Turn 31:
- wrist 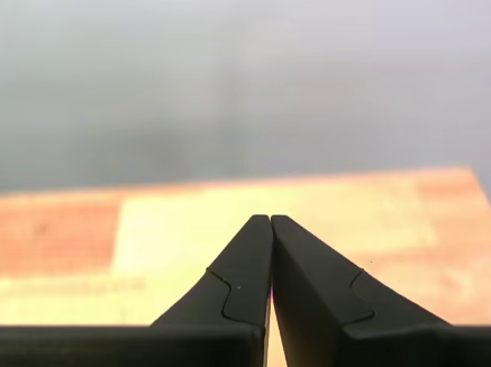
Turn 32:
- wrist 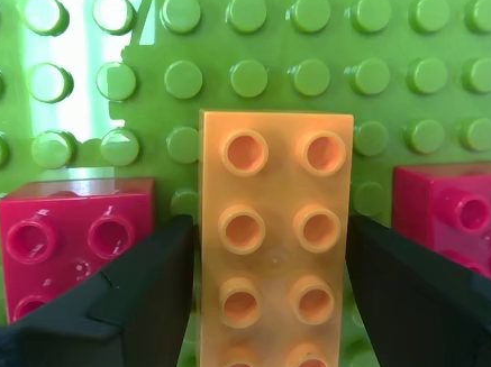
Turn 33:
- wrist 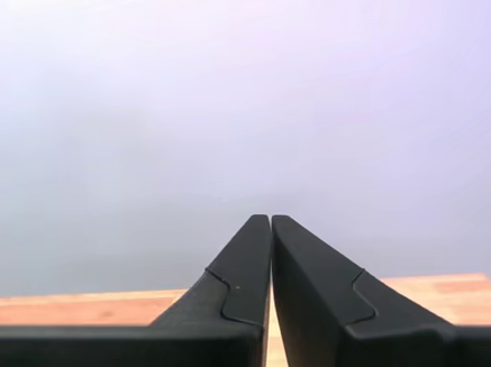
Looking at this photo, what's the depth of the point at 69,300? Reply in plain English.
54.0 cm from the camera.
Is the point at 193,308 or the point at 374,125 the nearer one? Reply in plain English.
It looks like the point at 193,308 is nearer.
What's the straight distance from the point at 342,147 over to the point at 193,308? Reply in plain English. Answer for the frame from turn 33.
I get 98.8 cm.
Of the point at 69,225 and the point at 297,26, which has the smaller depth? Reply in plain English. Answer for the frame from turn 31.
Pretty sure it's the point at 69,225.
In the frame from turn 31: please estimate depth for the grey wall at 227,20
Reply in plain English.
The grey wall at 227,20 sits about 87.7 cm away.
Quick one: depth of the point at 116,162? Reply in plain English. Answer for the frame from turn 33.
Looks like 104.5 cm.
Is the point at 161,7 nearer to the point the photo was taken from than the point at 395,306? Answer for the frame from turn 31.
No.
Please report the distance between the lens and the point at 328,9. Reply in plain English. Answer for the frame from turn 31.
Maybe 87.1 cm.
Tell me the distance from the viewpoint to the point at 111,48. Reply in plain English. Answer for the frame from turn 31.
It's 90.0 cm away.
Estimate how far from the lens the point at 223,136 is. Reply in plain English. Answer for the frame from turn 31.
Maybe 111.1 cm.
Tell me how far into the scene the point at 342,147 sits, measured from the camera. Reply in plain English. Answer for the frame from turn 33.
About 101.8 cm.
